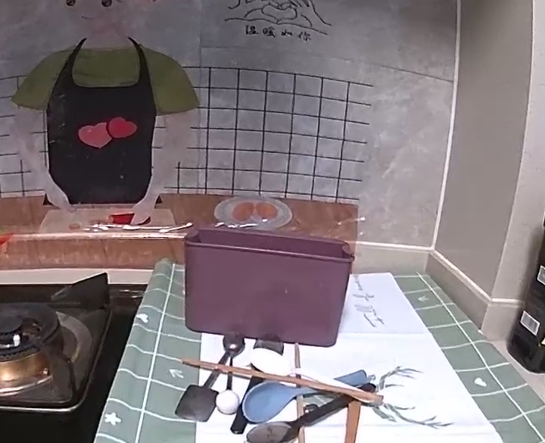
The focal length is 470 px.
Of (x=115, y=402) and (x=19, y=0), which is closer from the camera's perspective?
(x=115, y=402)

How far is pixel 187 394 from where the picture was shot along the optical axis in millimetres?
408

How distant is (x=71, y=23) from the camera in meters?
0.600

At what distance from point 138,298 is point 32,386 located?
0.722ft

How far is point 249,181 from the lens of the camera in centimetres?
70.9

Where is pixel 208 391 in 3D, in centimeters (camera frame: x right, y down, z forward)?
(-5.9, 16.0, 41.7)

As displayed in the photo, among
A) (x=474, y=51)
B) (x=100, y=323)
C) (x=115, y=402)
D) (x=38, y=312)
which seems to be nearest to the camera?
(x=115, y=402)

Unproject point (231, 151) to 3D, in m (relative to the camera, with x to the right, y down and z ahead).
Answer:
(-0.059, -0.105, 0.693)

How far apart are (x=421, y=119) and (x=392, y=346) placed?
375 millimetres

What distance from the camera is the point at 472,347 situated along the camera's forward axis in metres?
0.548

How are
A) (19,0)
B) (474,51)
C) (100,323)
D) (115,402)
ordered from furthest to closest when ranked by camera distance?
1. (474,51)
2. (19,0)
3. (100,323)
4. (115,402)

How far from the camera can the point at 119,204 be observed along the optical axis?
0.686 meters

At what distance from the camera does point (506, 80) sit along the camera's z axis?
0.576 metres

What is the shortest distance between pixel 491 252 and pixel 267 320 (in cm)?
33.9

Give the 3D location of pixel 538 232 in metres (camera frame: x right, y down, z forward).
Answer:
(0.373, -0.007, 0.579)

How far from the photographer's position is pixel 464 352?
53.9 cm

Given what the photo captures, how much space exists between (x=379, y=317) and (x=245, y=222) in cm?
25.1

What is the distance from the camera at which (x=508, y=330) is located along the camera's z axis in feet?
1.960

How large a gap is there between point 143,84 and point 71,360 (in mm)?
407

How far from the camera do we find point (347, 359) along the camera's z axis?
1.669 ft

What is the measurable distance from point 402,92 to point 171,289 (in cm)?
46.7

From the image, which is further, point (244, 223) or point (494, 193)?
point (244, 223)
